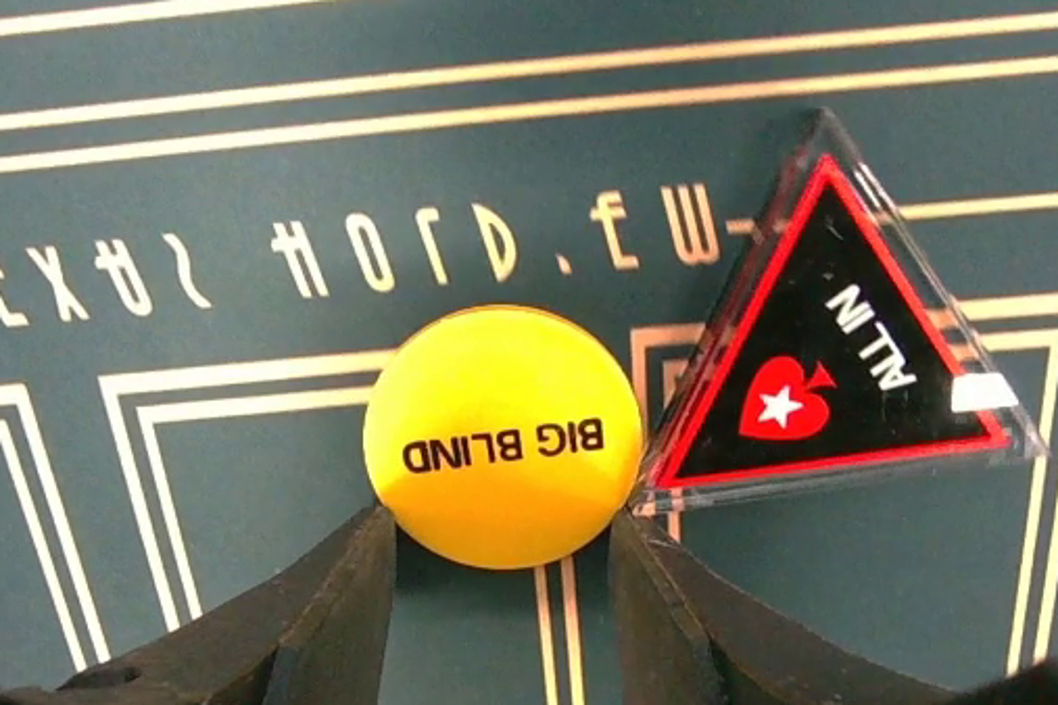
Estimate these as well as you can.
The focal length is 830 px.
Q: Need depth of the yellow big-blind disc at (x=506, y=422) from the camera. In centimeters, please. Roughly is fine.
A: 13 cm
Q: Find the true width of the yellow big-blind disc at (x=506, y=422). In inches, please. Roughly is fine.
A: 2 in
